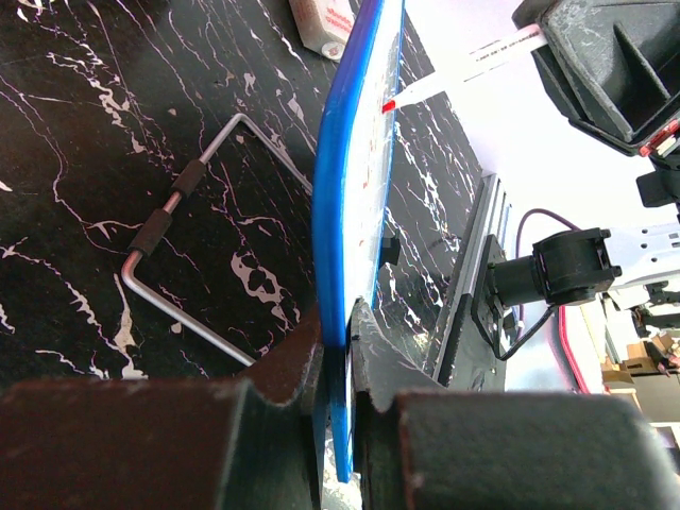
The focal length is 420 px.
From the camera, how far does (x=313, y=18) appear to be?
356 mm

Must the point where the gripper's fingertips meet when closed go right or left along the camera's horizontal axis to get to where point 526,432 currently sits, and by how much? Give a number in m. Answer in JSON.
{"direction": "right", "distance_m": 0.016}

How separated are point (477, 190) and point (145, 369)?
0.611 m

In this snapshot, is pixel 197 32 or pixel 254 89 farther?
pixel 254 89

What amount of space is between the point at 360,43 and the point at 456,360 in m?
0.396

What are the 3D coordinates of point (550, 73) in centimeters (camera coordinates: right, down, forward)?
(10.3, -9.1, 20.2)

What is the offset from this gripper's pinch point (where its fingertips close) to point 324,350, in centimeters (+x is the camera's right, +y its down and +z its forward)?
(-0.2, 0.4, -4.2)

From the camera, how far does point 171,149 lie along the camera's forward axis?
9.10 inches

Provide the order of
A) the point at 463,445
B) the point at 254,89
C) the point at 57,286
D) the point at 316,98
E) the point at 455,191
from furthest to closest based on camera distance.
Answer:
the point at 455,191 → the point at 316,98 → the point at 254,89 → the point at 57,286 → the point at 463,445

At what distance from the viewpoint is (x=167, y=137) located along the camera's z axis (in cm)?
23.1

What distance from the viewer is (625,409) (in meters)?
0.034

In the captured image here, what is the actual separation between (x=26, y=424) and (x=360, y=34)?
93 mm

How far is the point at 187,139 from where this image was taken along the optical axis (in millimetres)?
242

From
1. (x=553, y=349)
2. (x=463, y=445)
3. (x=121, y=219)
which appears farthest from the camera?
(x=553, y=349)

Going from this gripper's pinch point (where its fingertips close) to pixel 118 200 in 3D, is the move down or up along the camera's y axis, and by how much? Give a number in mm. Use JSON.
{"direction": "up", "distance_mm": 48}

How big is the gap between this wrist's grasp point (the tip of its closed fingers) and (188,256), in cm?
10.9

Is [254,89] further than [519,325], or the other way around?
[519,325]

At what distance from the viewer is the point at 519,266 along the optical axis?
539 millimetres

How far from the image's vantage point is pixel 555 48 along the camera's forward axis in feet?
0.582

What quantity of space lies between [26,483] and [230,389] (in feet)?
0.050

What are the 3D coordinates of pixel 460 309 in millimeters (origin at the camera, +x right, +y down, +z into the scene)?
(136, 58, 473)

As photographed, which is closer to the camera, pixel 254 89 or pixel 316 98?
pixel 254 89

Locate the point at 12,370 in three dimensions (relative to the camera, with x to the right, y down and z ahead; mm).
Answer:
(-121, 41, 150)

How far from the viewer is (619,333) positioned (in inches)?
52.72

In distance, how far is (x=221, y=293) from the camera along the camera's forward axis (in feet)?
0.756

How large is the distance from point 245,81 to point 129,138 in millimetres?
114

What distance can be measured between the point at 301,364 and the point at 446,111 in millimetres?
656
